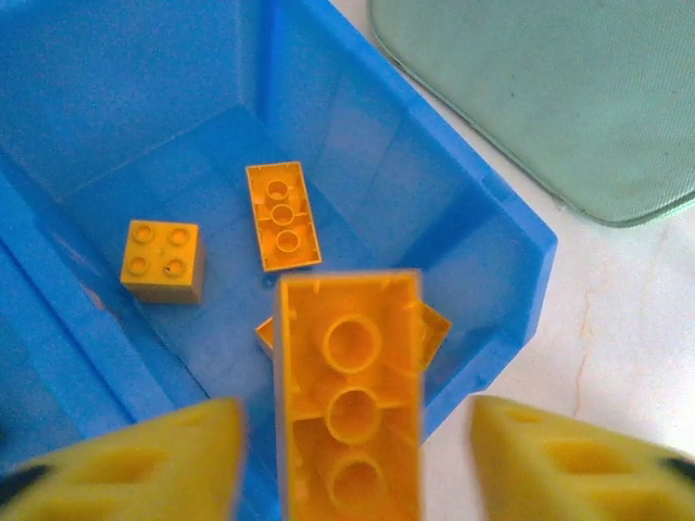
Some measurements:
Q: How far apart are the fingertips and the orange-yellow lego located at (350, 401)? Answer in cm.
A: ~1.1 centimetres
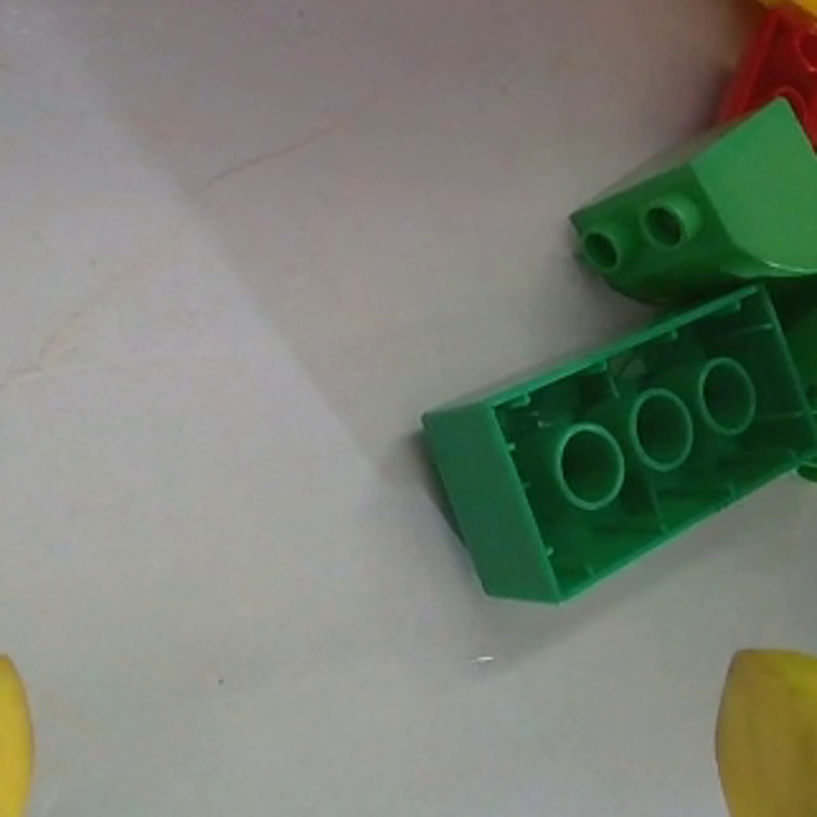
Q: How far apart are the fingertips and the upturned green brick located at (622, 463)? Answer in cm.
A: ~7.3 centimetres
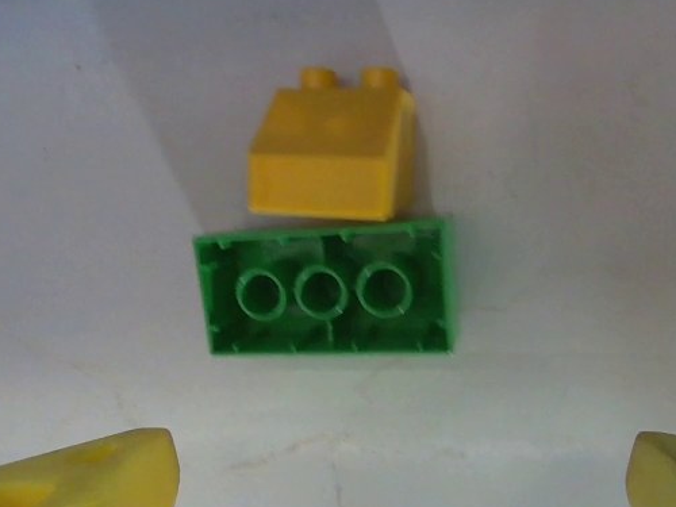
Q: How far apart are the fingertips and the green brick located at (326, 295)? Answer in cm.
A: ~5.2 centimetres
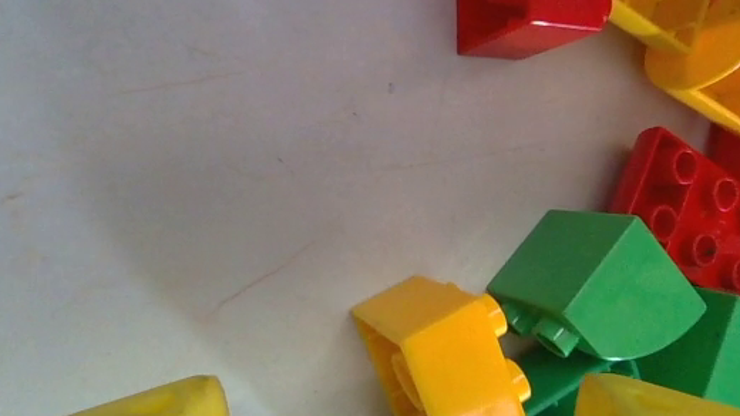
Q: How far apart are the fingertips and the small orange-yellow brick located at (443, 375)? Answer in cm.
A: ~1.5 centimetres
